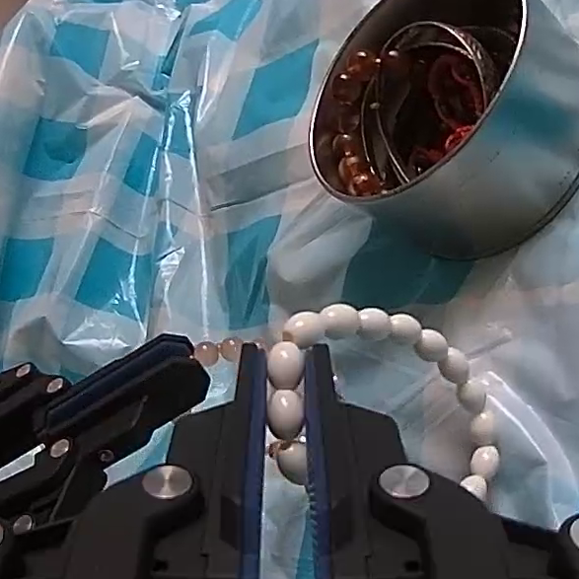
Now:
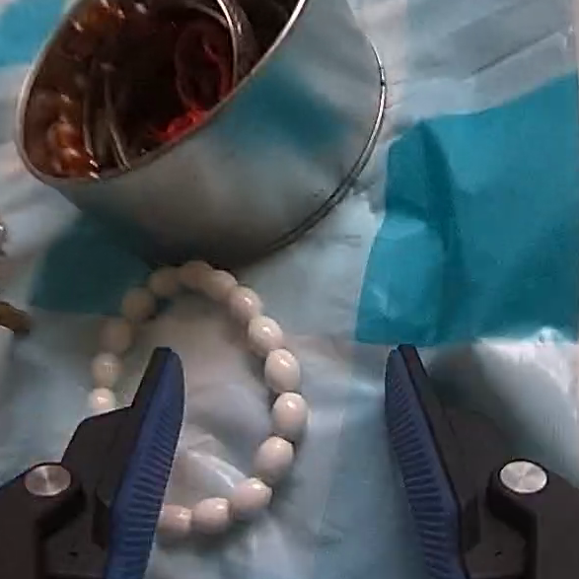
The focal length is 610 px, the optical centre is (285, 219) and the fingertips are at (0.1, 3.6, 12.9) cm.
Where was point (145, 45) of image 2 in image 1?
[402, 82]
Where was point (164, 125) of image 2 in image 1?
[436, 143]
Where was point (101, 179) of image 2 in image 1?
[392, 195]
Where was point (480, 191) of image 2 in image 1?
out of view
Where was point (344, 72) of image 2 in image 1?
[566, 74]
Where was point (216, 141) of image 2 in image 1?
[482, 149]
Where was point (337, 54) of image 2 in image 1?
[558, 61]
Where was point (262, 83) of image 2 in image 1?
[509, 96]
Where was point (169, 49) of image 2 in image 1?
[423, 82]
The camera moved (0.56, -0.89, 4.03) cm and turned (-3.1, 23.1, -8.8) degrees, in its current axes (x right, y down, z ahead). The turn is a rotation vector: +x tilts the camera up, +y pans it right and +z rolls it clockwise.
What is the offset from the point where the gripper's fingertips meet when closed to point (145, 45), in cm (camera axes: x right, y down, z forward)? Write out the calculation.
Same point in image 1: (402, 82)
Lens distortion: too large to triangulate
Depth by eye: about 17.6 cm
Right of the camera: about -4.2 cm
Down from the camera: about -5.3 cm
From the fingertips = (right, down, depth) - fingertips = (-4.2, -5.3, 17.6) - (0.1, 3.6, 12.9) = (-4.3, -8.9, 4.7) cm
Would closing now pinch that exact spot? no
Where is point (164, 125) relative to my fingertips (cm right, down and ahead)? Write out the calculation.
Same point in image 1: (436, 143)
Lens distortion: too large to triangulate
Depth by eye: about 18.0 cm
Right of the camera = (x - centre x) * depth / focal length = (164 - 285) * 18.0 / 610 = -3.6 cm
Down from the camera = (y - centre y) * depth / focal length = (125 - 219) * 18.0 / 610 = -2.8 cm
From the fingertips = (right, down, depth) - fingertips = (-3.6, -2.8, 18.0) - (0.1, 3.6, 12.9) = (-3.7, -6.4, 5.1) cm
Would closing now pinch that exact spot? no
